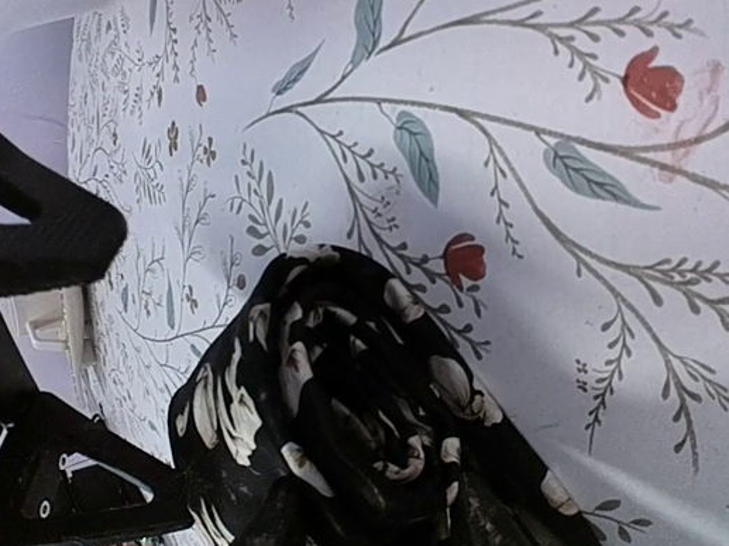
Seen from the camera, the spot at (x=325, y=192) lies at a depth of 0.134 meters.
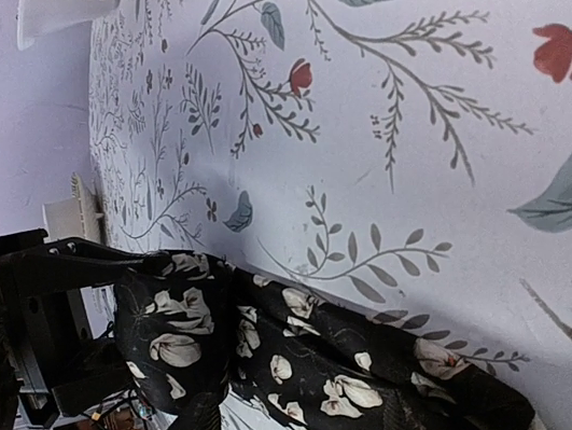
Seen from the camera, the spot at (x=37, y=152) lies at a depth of 0.562 meters.
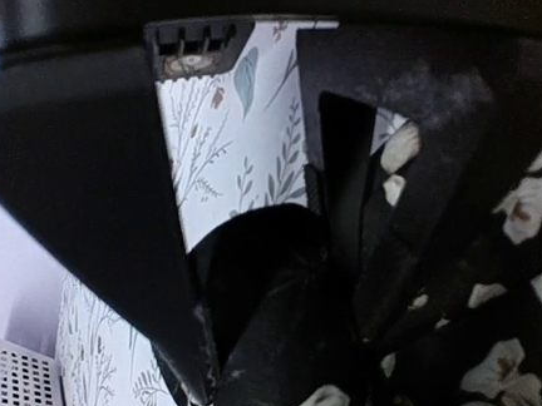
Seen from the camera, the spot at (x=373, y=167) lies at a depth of 0.094 meters.
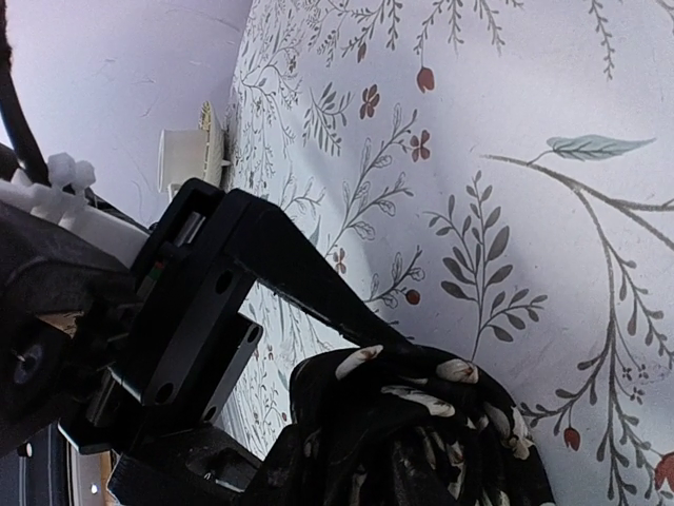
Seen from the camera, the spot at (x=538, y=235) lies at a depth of 0.085 meters.
